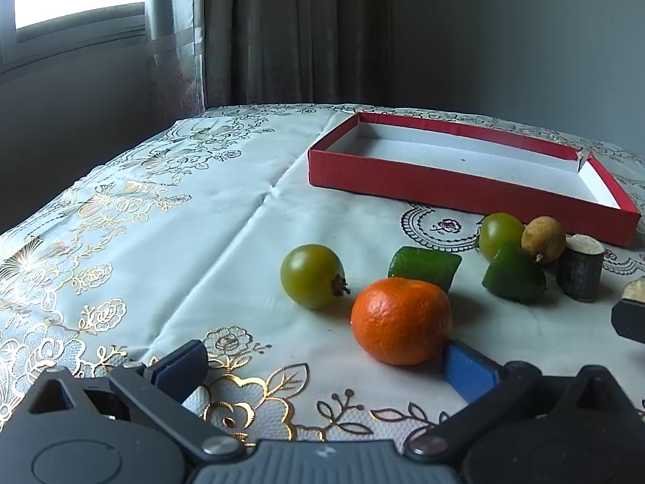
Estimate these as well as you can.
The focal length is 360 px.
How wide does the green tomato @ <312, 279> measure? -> approx. 0.032 m
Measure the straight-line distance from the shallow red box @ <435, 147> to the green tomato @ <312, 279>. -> approx. 0.314 m
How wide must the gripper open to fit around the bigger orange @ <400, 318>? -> approx. 0.043 m
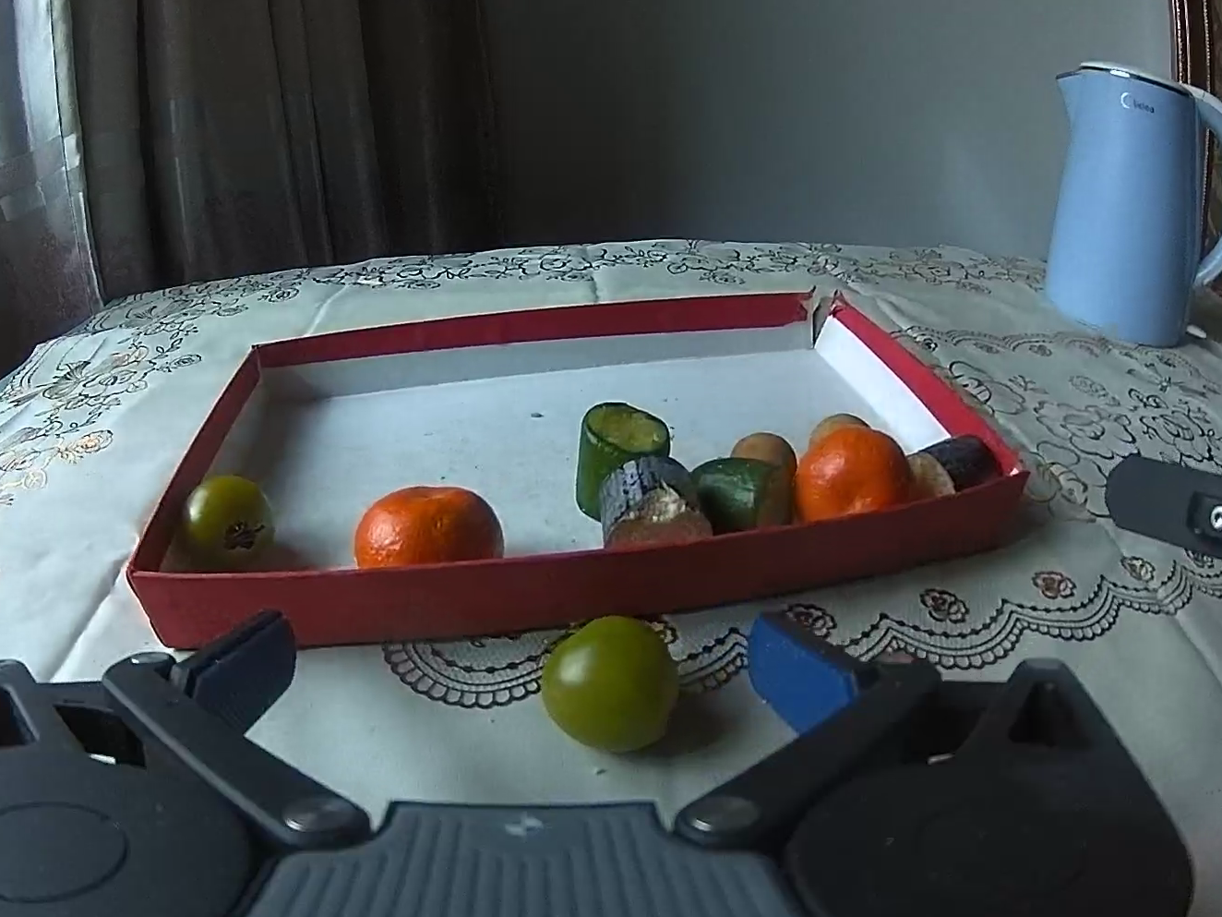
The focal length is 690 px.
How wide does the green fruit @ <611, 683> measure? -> approx. 0.033 m
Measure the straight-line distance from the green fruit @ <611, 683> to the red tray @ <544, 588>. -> approx. 0.042 m
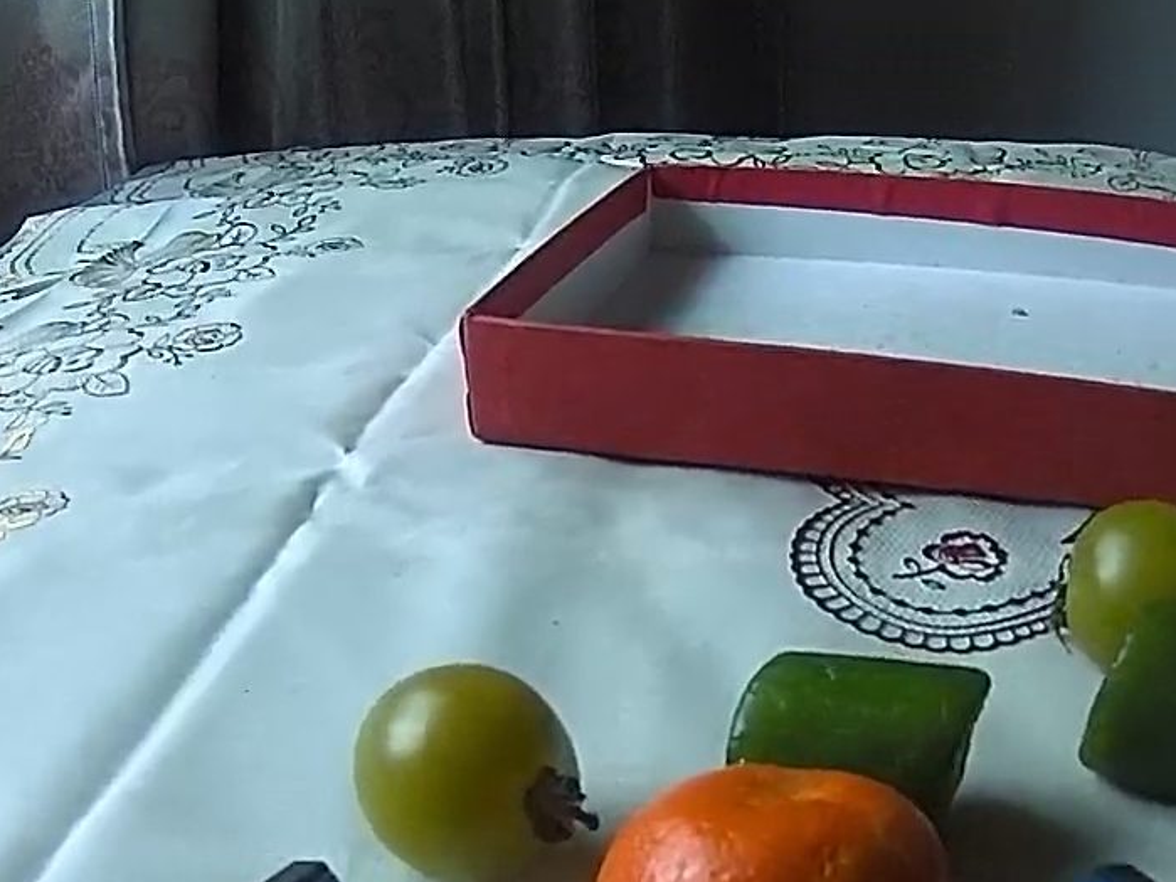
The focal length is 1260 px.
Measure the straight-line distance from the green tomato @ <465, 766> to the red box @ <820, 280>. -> approx. 0.292 m
